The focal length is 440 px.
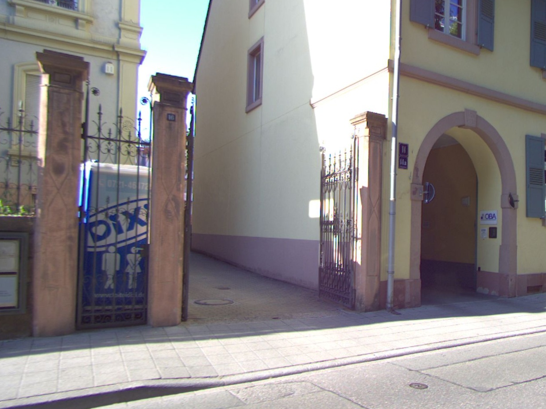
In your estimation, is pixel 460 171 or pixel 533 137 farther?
pixel 460 171

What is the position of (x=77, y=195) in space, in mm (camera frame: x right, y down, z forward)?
(-2668, -113, 6482)

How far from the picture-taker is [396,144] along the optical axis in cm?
807

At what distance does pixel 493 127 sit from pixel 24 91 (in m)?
11.1

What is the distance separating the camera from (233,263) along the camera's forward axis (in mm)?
14755

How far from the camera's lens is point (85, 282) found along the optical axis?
6599 mm

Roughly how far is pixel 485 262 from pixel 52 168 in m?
8.93

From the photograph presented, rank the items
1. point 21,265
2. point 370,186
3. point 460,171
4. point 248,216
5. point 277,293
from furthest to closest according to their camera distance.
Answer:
point 248,216 > point 460,171 > point 277,293 > point 370,186 > point 21,265

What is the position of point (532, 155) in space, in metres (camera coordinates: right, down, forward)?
(6.30, -1.17, 9.89)

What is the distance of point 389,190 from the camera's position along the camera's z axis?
7.91m

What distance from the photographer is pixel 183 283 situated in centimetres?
668

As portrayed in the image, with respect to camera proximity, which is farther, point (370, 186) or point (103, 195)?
point (370, 186)

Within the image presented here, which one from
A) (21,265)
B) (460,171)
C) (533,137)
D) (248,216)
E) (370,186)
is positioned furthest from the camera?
(248,216)

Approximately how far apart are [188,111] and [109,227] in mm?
1999

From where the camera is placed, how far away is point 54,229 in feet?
19.5

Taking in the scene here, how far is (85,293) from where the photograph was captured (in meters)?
6.56

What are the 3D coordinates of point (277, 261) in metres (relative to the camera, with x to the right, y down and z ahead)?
(0.15, 1.53, 12.23)

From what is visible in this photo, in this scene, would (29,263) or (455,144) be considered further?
(455,144)

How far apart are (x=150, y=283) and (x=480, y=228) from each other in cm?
770

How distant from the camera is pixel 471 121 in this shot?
898cm

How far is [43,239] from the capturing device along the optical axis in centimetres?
588

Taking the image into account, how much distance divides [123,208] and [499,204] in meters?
7.98

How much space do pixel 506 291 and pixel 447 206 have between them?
3297 mm
